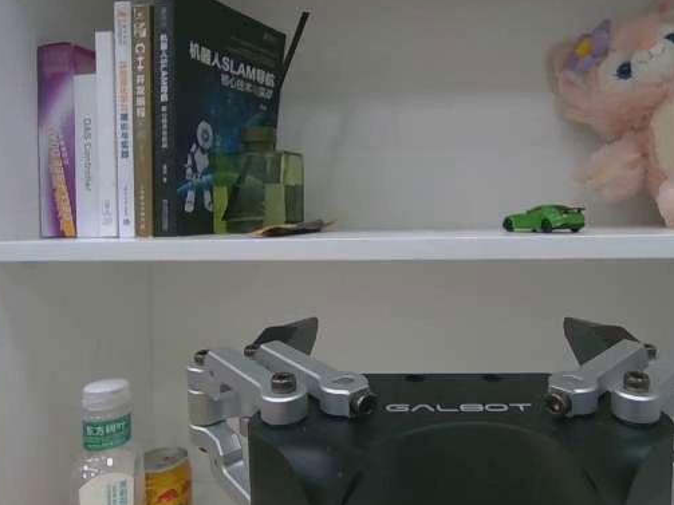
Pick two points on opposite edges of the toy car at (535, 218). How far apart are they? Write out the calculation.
Real size ≈ 7.6 cm
Opposite edges: (504, 218), (584, 218)
Size in the image = 584 - 504 = 80 px
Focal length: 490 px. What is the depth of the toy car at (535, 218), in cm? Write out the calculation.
Distance from the camera = focal length * real size / size in the image = 490 * 7.6 / 80 = 46.5 cm
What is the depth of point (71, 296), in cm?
57.9
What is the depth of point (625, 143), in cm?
54.2
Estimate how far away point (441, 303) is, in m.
0.664
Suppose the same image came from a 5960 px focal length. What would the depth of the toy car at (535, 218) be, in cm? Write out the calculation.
Distance from the camera = focal length * real size / size in the image = 5960 * 7.6 / 80 = 566.2 cm
